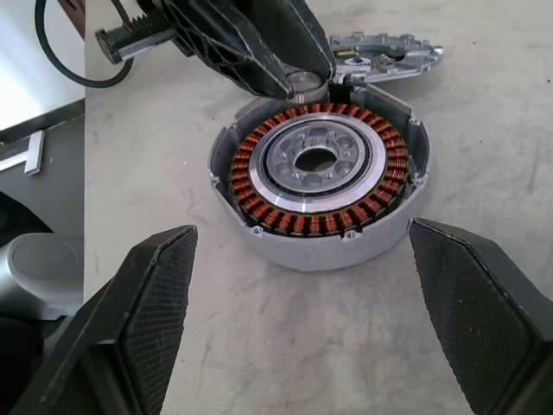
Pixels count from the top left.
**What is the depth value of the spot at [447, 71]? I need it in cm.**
19.8 cm.

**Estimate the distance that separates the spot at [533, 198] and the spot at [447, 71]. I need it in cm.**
9.5 cm.

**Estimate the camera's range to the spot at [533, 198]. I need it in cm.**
14.2 cm.

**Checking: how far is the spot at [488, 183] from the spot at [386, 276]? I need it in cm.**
6.4 cm.

